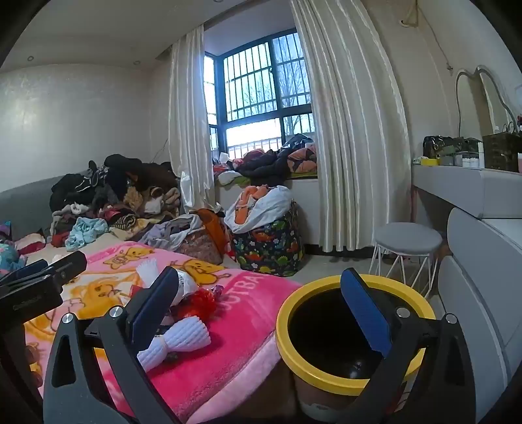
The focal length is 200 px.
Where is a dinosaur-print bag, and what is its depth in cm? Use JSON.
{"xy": [272, 248], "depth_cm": 128.1}
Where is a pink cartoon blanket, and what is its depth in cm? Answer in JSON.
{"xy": [211, 380], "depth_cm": 19.6}
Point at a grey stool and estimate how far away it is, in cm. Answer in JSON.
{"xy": [405, 239], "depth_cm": 67.9}
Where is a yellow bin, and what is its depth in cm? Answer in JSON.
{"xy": [319, 333], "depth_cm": 35.4}
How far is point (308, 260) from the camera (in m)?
1.538
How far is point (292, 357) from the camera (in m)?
0.202
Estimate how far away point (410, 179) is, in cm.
104.8
